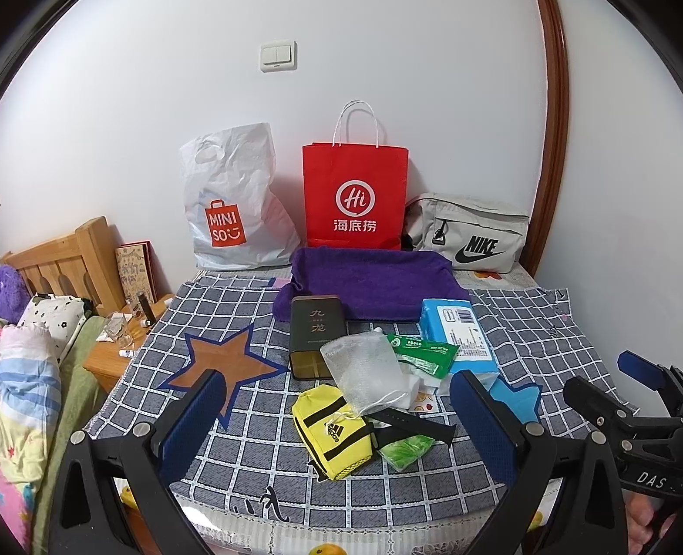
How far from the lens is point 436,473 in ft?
0.767

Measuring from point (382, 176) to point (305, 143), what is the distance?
0.739ft

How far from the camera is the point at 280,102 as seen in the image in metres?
0.550

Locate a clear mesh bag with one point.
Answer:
(364, 370)

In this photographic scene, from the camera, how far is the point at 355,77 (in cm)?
52.2

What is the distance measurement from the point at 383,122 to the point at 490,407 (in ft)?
2.208

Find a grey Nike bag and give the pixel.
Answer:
[469, 231]

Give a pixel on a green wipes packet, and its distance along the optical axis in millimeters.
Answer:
(423, 352), 336 millimeters

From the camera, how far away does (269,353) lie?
384mm

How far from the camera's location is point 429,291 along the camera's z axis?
1.774 ft

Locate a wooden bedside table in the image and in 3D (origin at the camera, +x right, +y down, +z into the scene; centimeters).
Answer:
(112, 359), at (-64.3, 21.5, 51.8)

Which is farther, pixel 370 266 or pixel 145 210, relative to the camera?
pixel 145 210

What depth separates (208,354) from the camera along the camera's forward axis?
14.76 inches

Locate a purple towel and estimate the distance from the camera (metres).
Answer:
(377,280), 0.571 metres

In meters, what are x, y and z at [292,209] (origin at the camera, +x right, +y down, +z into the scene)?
(-0.132, -0.186, 0.701)

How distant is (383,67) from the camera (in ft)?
1.659

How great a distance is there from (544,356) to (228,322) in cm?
59.0

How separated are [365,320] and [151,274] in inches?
29.44

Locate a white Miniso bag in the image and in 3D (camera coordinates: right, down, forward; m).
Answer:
(229, 203), at (-0.217, -0.148, 0.478)

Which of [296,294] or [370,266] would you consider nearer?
[296,294]

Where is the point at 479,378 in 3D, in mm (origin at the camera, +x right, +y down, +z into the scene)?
(184, 131, 305)

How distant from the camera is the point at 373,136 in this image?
1.987 ft

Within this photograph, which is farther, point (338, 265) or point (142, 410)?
point (338, 265)
